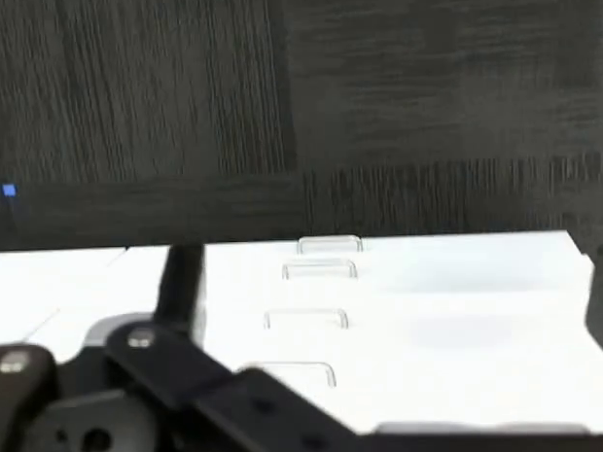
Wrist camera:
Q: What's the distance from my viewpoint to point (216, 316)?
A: approx. 88.9 cm
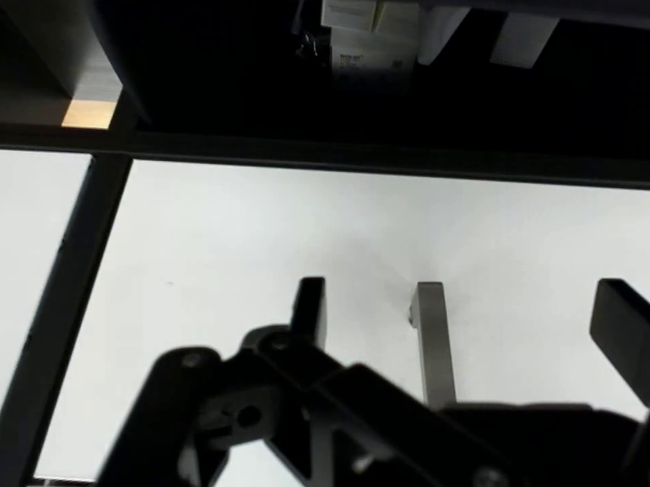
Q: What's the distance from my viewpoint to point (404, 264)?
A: approx. 25.1 cm
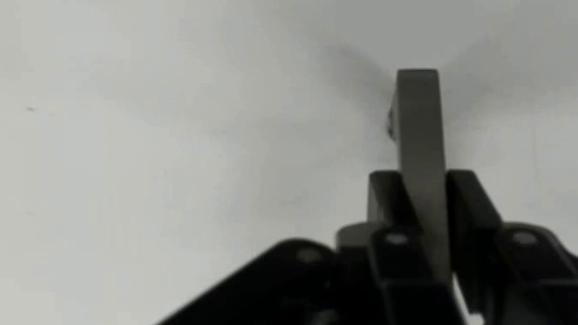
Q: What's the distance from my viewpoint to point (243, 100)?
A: approx. 21.2 cm
